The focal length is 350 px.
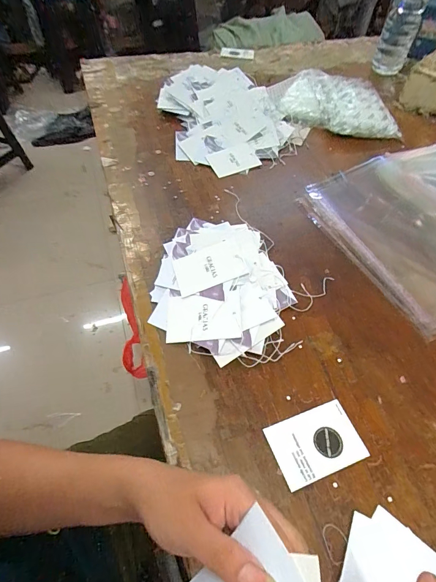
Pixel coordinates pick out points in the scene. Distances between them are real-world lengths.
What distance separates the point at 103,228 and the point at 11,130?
85.6 cm

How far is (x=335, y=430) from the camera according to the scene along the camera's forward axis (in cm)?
36.2

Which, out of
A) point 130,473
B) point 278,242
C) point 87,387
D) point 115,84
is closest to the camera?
point 130,473

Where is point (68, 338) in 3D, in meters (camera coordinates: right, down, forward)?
(-0.536, 0.171, 1.254)

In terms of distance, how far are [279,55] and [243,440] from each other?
3.215ft

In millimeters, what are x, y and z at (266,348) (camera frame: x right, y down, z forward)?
(58, 68, 414)

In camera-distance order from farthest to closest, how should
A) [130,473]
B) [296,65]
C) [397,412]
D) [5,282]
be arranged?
[5,282] > [296,65] > [397,412] > [130,473]

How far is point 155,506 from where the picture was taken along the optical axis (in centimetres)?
24.6

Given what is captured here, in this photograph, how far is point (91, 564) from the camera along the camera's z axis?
0.390 m

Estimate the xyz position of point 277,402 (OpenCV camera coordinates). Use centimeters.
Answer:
(6.5, 12.2, 38.1)

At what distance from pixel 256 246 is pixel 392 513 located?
1.107 ft

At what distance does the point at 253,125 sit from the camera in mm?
677

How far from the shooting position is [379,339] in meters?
0.433

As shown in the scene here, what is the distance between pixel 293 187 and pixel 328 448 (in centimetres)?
42.5

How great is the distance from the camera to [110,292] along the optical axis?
1.360 metres

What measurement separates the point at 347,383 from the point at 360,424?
4.6 cm

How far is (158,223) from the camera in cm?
54.7

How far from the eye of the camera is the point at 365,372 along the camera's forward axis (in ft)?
1.332

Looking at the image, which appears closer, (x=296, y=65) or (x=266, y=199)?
(x=266, y=199)

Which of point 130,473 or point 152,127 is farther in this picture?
point 152,127

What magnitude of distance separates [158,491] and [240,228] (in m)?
0.371

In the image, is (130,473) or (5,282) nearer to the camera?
(130,473)

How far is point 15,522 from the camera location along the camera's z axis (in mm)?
318
